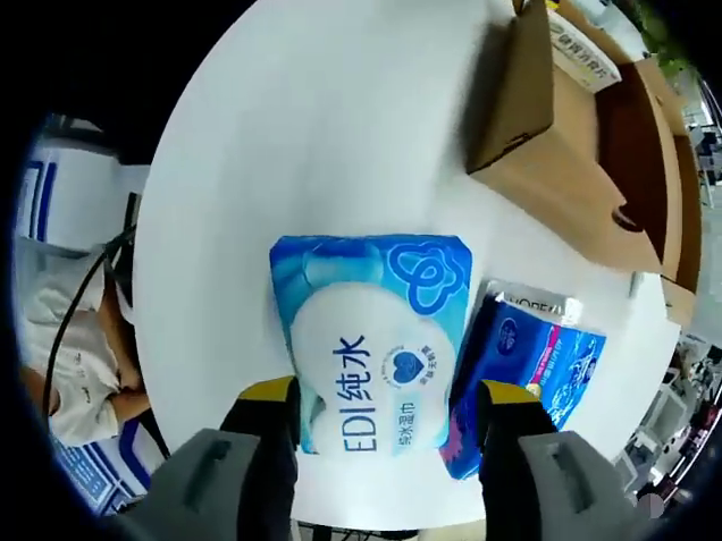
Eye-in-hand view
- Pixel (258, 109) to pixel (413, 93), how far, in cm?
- 12.3 centimeters
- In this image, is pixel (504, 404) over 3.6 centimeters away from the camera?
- yes
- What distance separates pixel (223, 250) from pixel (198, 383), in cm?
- 13.8 centimeters
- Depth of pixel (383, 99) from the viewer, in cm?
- 14.6 centimeters
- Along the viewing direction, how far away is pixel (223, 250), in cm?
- 16.1 centimeters
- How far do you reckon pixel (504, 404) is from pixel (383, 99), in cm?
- 20.1 centimeters
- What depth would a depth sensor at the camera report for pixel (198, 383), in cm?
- 17.6 centimeters
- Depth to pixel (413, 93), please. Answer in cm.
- 14.5 centimeters
